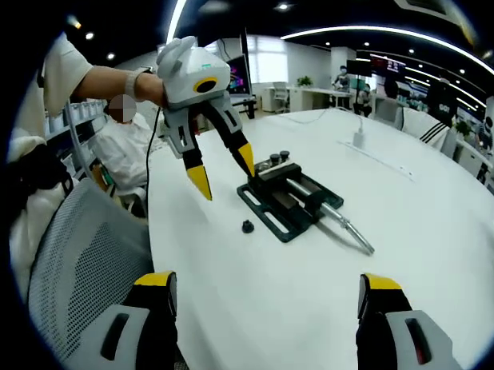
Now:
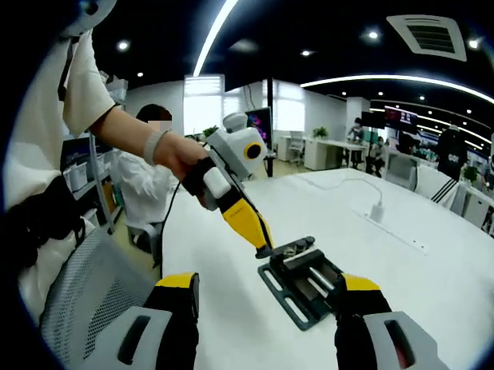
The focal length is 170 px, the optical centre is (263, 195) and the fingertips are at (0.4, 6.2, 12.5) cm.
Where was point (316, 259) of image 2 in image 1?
[292, 171]
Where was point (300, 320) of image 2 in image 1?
[280, 231]
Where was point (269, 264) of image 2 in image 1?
[248, 184]
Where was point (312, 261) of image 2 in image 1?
[289, 173]
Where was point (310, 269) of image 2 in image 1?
[287, 180]
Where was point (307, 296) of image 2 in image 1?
[285, 205]
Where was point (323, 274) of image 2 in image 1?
[301, 184]
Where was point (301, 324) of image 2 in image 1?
[282, 235]
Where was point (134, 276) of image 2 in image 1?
[121, 217]
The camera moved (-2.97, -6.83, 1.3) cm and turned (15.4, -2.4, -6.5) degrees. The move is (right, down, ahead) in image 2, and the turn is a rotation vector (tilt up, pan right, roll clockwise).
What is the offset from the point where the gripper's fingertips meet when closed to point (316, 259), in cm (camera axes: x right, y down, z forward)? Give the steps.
Same point in image 1: (292, 171)
Lens distortion: too large to triangulate
Depth by eye ≈ 27.3 cm
Right of the camera ≈ 9.2 cm
Down from the camera ≈ 11.1 cm
From the fingertips = (right, down, depth) - fingertips = (9.2, 11.1, 27.3) - (0.4, 6.2, 12.5) = (8.8, 4.9, 14.8) cm
Between the fingers? no
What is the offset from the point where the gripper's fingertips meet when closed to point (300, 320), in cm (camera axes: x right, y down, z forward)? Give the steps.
Same point in image 1: (280, 231)
Lens distortion: too large to triangulate
Depth by eye ≈ 19.6 cm
Right of the camera ≈ 5.3 cm
Down from the camera ≈ 18.2 cm
From the fingertips = (right, down, depth) - fingertips = (5.3, 18.2, 19.6) - (0.4, 6.2, 12.5) = (4.9, 12.0, 7.1) cm
Between the fingers? no
